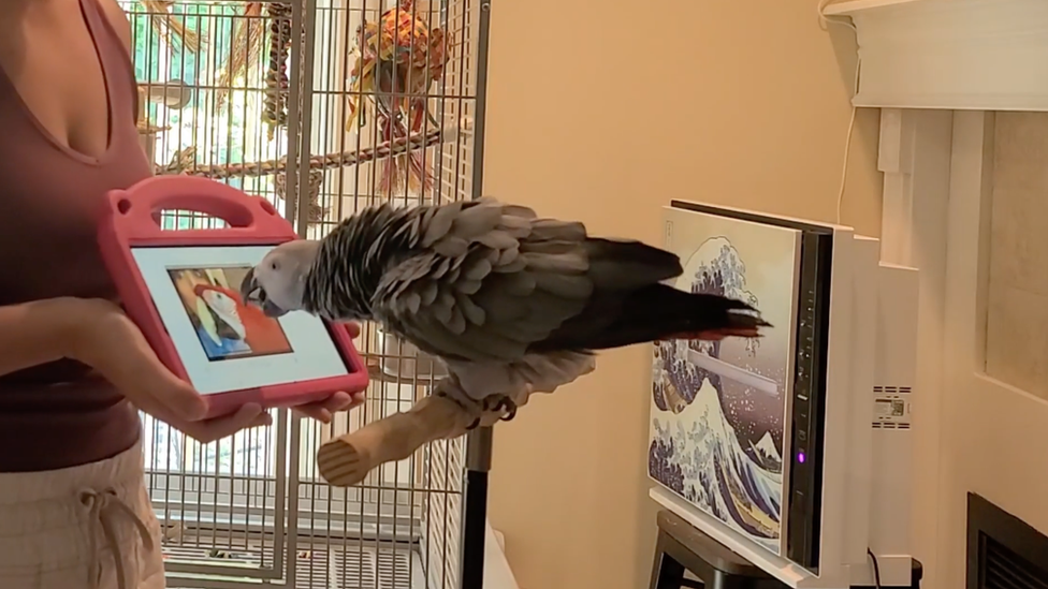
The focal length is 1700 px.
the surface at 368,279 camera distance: 1.047 m
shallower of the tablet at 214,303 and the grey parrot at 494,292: the grey parrot
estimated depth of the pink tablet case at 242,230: 1.250 m
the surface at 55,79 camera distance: 1.192 m
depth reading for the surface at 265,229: 1.261 m
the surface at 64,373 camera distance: 1.213 m
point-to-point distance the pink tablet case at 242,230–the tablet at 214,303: 0.083 m
